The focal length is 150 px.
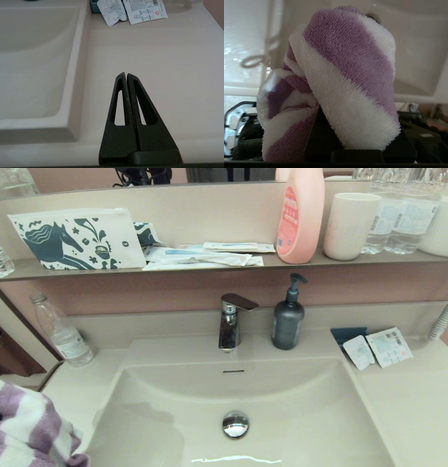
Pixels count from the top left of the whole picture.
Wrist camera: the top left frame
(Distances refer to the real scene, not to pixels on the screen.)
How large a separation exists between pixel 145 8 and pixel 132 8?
0.130ft

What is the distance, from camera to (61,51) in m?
0.41

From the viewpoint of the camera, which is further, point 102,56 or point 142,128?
point 102,56

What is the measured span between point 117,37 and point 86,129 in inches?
10.18

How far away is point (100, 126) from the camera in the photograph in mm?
262

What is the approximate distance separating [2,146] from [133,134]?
0.27 meters

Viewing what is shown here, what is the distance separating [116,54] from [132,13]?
158mm

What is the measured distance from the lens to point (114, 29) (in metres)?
0.42

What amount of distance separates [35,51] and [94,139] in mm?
342

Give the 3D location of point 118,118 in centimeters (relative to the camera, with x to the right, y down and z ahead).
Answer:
(1.1, 6.1, 26.0)

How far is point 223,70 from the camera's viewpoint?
32.3 centimetres

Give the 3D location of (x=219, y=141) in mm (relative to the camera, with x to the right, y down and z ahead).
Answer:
(176, 94, 236)

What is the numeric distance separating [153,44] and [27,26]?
352 millimetres

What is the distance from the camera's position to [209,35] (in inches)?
15.67

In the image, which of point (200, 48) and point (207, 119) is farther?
point (200, 48)

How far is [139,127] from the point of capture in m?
0.08

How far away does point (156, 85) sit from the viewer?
1.007 feet

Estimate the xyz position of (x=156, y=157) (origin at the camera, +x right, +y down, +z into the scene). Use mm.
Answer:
(19, 32, 63)

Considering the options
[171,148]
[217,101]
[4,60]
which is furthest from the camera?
[4,60]

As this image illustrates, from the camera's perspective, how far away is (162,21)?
1.445 ft

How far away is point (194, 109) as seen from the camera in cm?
27.2

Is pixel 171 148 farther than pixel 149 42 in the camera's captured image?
No

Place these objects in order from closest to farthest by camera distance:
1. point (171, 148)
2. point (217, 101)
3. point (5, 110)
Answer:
point (171, 148) → point (217, 101) → point (5, 110)
